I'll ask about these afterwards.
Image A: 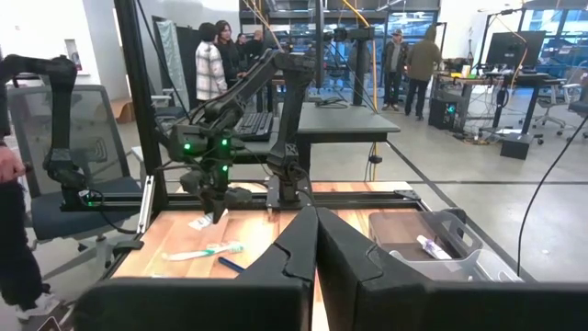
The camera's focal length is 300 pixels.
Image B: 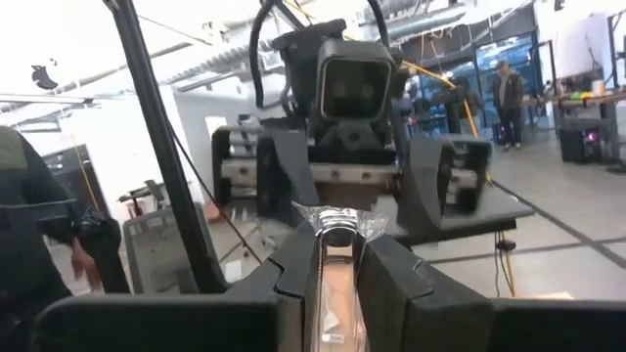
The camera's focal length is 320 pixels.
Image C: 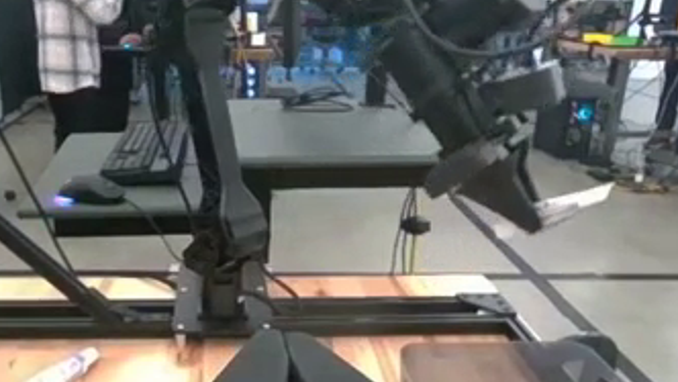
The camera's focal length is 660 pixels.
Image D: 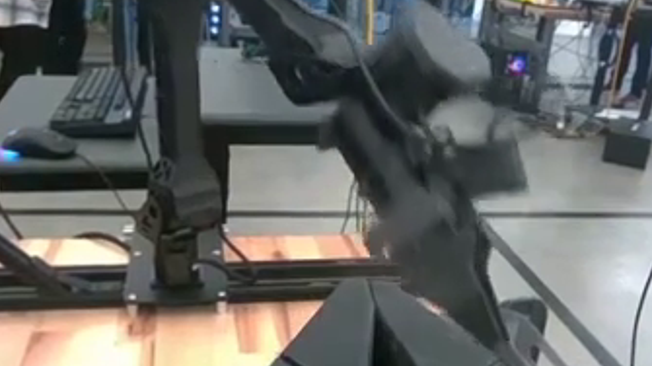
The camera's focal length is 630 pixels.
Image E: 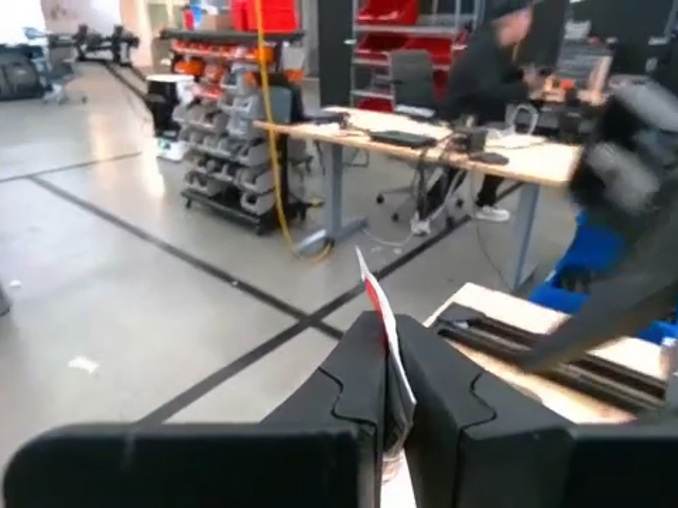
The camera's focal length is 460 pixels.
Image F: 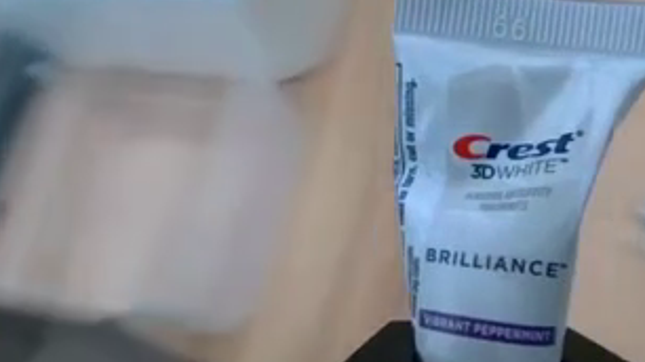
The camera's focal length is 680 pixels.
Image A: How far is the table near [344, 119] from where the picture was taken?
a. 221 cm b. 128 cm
b.
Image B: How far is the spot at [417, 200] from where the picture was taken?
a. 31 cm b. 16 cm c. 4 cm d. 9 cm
b.
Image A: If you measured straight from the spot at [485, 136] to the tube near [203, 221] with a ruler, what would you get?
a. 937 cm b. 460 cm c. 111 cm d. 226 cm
b.
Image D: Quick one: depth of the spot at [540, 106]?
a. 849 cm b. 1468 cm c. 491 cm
c.
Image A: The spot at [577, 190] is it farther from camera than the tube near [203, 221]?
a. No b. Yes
b.
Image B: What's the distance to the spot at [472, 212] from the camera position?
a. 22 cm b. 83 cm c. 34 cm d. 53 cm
a.
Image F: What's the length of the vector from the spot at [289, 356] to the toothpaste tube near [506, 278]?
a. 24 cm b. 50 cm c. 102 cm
a.
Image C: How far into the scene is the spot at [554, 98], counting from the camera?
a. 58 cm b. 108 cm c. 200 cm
a.
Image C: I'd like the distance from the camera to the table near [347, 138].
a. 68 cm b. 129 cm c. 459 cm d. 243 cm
b.
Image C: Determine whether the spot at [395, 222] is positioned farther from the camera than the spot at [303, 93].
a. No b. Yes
b.
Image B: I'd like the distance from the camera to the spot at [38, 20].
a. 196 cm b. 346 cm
b.
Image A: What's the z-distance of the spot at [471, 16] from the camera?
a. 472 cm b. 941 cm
a.
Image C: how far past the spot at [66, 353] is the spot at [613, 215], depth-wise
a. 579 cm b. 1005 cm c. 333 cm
c.
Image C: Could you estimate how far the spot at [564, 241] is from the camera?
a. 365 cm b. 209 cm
a.
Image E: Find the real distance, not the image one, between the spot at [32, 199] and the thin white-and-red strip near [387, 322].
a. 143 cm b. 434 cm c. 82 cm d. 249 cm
b.
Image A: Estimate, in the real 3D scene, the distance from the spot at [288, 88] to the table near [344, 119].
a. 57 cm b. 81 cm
a.
